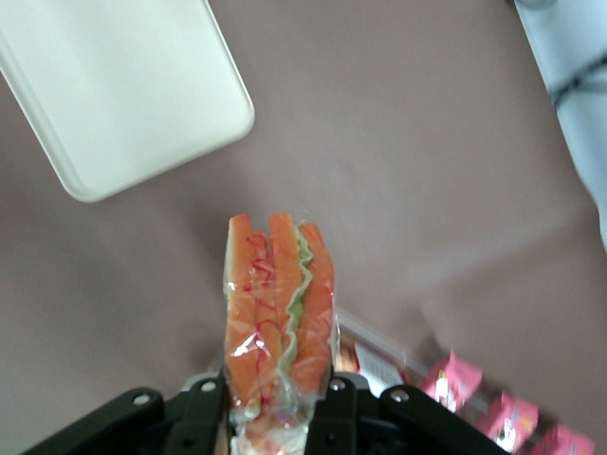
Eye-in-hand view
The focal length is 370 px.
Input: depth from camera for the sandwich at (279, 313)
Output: Roughly 4.9 inches.
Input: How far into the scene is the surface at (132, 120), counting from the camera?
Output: 18.5 inches, roughly.
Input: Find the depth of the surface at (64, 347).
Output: Looks like 19.8 inches.
